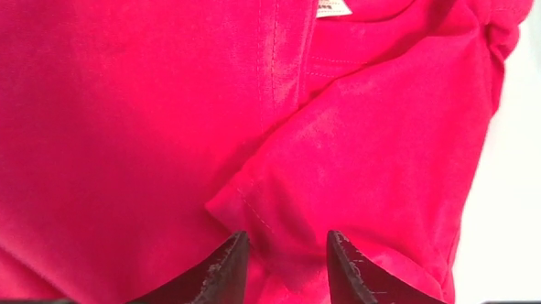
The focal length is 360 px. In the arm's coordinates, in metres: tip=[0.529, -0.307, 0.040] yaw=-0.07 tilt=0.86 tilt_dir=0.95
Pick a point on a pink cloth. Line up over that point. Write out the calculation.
Pink cloth: at (178, 112)
Where the gripper would land: (274, 230)
Error right in the image ≈ -0.035 m
Error up in the image ≈ 0.049 m
Image right, in the arm's axes = (cos(yaw), sin(yaw)) = (cos(-0.07), sin(-0.07)) = (0.998, -0.070)
Image up, in the arm's axes = (-sin(yaw), cos(yaw)) = (0.070, 0.998)
Move = error right * image right + error up * image up = -0.035 * (0.998, -0.070) + 0.049 * (0.070, 0.998) = (-0.032, 0.051) m
Target = tip + move = (0.529, -0.307) + (-0.032, 0.051) = (0.497, -0.256) m
Distance to move = sqrt((-0.032)^2 + 0.051^2) = 0.060 m
Lined up to begin with (within 0.02 m)? 0.060 >= 0.02, so no
